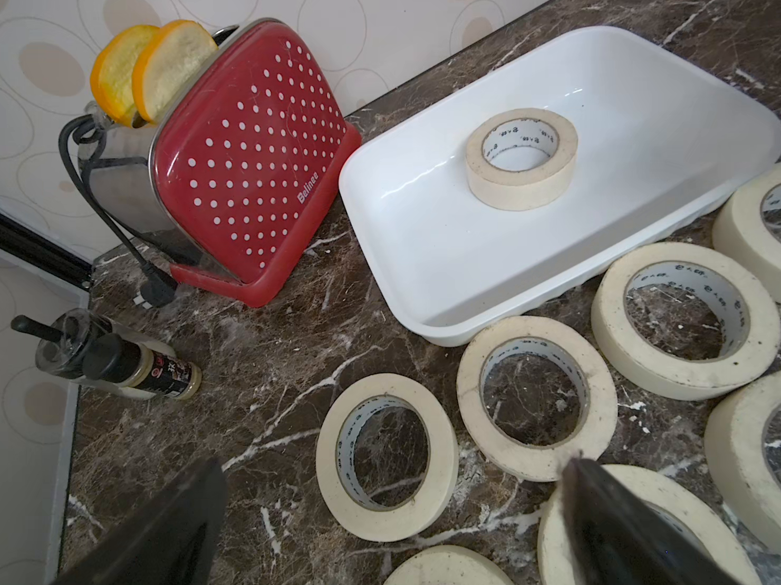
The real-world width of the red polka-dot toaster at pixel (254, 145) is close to 190mm.
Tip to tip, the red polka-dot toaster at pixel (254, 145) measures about 305mm.
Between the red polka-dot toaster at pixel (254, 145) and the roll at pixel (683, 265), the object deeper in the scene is the red polka-dot toaster.
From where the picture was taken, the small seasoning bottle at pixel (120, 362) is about 324mm away.
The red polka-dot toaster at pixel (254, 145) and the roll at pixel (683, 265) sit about 399mm from each other.
